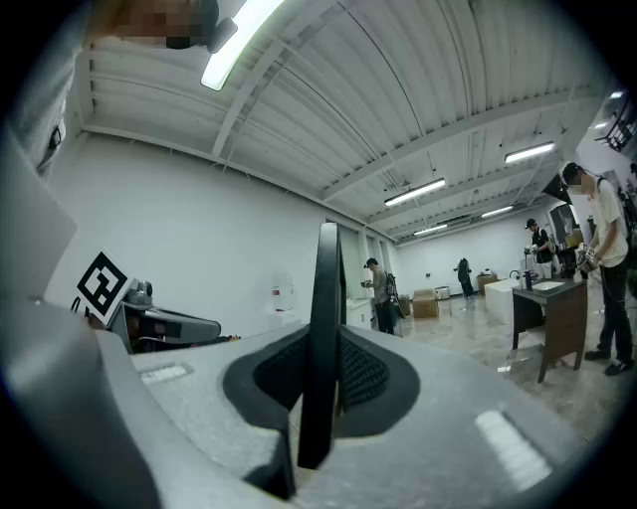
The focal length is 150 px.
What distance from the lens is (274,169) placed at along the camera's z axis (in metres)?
2.125

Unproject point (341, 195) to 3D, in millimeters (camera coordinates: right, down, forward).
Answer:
(435, -1164, 3061)

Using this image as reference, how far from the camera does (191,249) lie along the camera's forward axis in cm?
131.5

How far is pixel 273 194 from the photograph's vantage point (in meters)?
2.257

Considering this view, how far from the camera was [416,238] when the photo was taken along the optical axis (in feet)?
16.380

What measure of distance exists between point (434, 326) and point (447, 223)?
3807 millimetres

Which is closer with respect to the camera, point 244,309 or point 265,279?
point 244,309

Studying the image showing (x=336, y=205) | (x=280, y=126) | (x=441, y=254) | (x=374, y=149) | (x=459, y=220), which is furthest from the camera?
(x=441, y=254)

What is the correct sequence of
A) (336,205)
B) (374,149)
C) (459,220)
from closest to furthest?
(374,149) → (336,205) → (459,220)

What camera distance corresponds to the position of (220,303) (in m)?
1.414

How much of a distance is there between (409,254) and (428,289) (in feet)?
6.173

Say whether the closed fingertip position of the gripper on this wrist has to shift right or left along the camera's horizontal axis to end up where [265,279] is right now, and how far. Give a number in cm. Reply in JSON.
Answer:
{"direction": "left", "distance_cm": 71.5}

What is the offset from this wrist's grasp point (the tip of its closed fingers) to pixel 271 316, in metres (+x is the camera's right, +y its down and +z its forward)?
(-0.607, 0.762, 1.608)

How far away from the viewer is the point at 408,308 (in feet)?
12.736

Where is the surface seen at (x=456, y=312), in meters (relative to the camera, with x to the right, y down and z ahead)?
(3.431, 1.587, 2.910)

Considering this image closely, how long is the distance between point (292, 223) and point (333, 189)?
1007mm

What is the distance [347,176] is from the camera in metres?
2.446

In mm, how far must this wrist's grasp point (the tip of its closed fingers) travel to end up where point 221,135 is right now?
2041

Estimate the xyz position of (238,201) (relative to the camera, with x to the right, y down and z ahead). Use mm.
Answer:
(-1102, -654, 1810)

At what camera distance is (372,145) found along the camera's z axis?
1.853m

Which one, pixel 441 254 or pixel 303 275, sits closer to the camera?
pixel 303 275

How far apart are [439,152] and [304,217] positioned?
2.617 metres

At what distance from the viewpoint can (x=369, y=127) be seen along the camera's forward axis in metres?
1.581

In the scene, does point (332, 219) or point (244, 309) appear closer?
point (244, 309)

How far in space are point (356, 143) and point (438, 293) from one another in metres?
4.201

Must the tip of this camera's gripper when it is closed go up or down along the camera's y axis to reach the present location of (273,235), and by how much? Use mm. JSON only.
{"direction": "up", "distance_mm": 273}

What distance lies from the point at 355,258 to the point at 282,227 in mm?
2317
